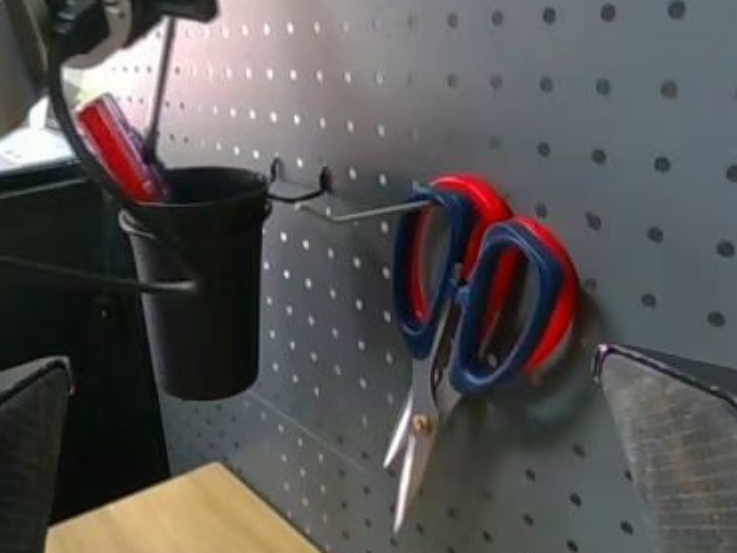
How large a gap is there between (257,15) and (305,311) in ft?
0.58

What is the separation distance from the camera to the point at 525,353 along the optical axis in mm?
325

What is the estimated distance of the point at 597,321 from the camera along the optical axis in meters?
0.31

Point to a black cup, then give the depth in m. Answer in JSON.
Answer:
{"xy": [205, 281], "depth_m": 0.407}

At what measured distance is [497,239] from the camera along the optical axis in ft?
1.06

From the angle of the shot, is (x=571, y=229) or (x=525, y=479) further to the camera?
(x=525, y=479)

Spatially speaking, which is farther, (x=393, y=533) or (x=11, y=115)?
(x=393, y=533)

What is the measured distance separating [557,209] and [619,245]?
0.095ft

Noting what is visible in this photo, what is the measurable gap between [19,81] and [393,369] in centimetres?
24.0

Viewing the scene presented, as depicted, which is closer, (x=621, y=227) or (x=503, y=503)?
(x=621, y=227)

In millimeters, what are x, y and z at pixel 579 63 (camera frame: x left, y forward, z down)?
(-74, 294, -75)

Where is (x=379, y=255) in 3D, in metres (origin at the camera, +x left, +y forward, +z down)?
(-0.005, 0.412, -0.010)

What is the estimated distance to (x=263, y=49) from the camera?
0.46 m

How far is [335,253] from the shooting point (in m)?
0.44

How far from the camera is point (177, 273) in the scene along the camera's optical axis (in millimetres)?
405

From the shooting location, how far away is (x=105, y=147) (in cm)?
38.7

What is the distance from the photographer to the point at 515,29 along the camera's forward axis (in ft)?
1.03

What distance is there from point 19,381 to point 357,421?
15.33 inches
